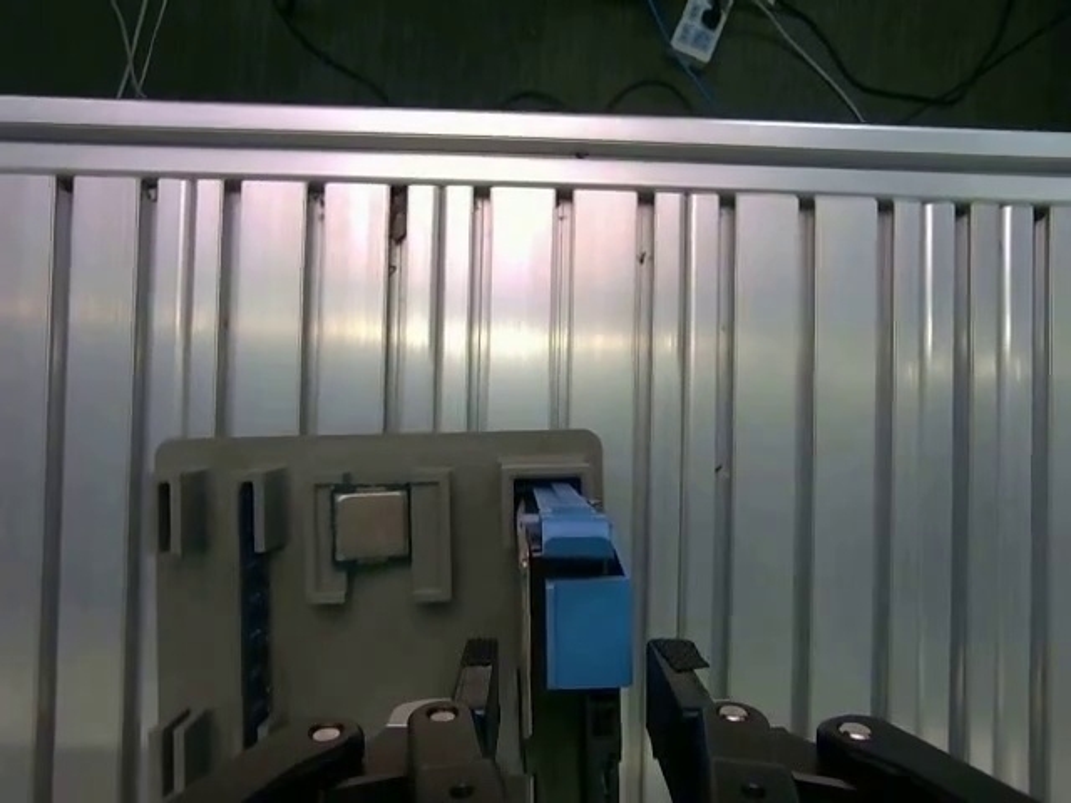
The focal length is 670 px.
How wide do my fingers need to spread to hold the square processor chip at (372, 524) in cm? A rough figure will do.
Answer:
3
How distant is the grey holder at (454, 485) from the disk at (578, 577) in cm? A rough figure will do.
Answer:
16
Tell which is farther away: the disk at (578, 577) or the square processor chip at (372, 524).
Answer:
square processor chip
